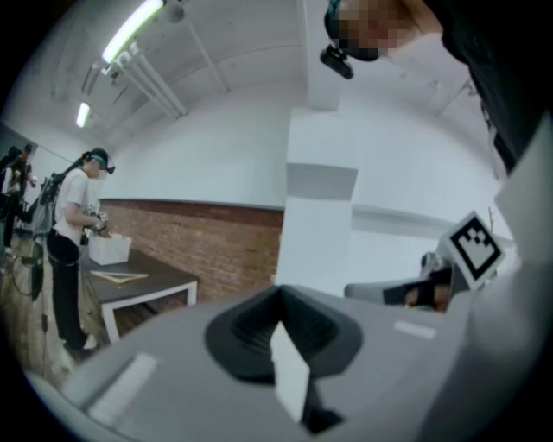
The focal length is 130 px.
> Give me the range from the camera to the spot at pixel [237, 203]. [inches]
36.8 in
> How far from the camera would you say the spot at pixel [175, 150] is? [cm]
119.1 cm
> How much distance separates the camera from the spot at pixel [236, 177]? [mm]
964 mm
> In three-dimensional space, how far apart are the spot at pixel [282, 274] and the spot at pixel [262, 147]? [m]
0.971 m
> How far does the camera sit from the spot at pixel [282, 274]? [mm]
732 mm
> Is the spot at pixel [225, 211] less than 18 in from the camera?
no
